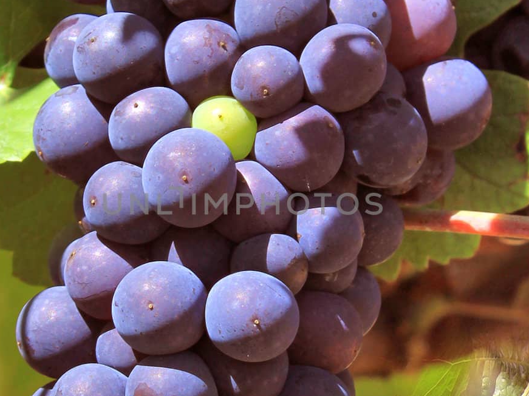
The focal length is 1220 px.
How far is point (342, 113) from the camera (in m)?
0.23
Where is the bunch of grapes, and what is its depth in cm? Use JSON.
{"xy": [221, 195], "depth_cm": 21.4}
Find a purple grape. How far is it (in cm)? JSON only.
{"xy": [189, 177], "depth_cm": 20.9}
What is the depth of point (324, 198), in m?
0.23
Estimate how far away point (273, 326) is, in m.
0.21
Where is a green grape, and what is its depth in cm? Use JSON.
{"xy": [227, 123], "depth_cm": 22.2}
